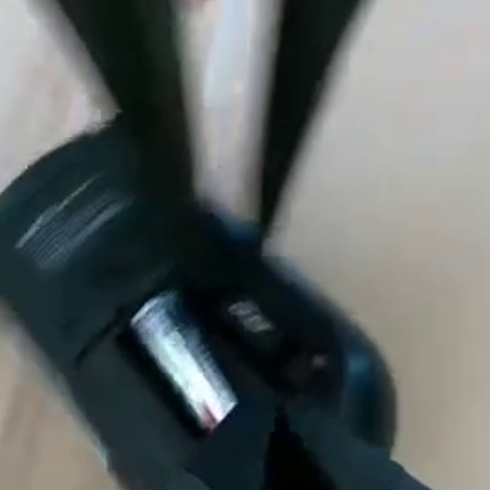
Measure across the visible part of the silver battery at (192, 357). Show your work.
True size ≈ 1.0 cm
Edges: (165, 374), (208, 348)
Apparent size = √((208 − 165)² + (374 − 348)²) = 50 px
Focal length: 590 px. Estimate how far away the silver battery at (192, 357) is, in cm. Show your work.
Distance from the camera = focal length × true size ÷ apparent size = 590 × 1.0 ÷ 50 = 11.8 cm
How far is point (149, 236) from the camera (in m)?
0.133
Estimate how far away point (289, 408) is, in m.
0.100
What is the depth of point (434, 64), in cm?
18.0
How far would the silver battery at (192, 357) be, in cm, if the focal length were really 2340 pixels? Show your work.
Distance from the camera = focal length × true size ÷ apparent size = 2340 × 1.0 ÷ 50 = 46.8 cm
